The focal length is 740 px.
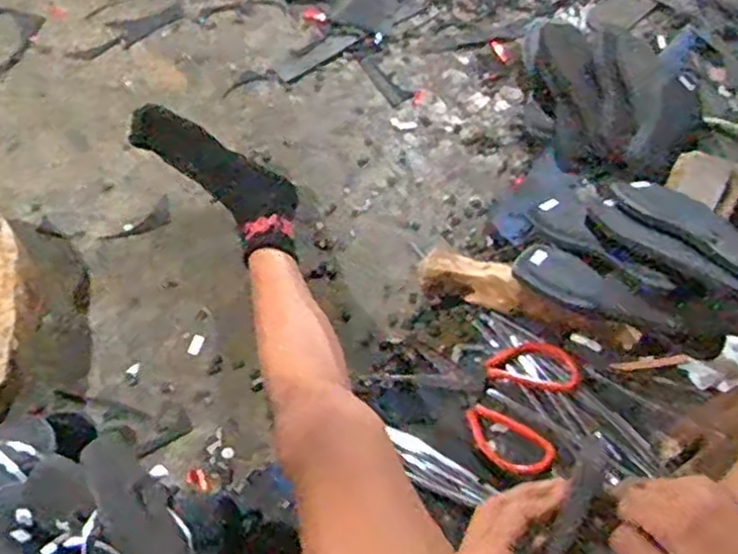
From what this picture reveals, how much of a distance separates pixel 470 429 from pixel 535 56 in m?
0.61

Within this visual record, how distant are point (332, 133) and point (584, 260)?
39.7cm

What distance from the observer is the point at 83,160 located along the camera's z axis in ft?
3.34

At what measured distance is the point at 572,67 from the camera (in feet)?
3.58

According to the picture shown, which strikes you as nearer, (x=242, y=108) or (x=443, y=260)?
(x=443, y=260)

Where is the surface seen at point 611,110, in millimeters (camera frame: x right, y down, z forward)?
(339, -233, 1035)

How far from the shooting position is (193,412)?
2.806 feet

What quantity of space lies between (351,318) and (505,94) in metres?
0.45

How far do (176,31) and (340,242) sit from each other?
18.67 inches

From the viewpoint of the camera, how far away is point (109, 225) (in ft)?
3.14

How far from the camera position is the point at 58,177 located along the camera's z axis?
1.01 metres

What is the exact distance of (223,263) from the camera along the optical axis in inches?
36.81

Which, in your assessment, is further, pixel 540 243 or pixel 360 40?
pixel 360 40

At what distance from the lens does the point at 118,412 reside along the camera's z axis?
0.84 m

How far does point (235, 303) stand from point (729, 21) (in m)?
0.90

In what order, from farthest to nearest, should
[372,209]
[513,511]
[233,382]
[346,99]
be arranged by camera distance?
[346,99], [372,209], [233,382], [513,511]

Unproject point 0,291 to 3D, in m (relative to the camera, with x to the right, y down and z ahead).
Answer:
(-0.419, 0.017, 0.841)

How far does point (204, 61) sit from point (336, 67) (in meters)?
0.20

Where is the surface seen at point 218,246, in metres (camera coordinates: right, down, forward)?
(-0.192, -0.039, 0.945)

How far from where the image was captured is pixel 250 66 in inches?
43.52

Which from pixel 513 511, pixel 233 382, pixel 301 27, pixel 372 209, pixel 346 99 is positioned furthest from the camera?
pixel 301 27

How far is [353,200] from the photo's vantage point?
3.176 feet
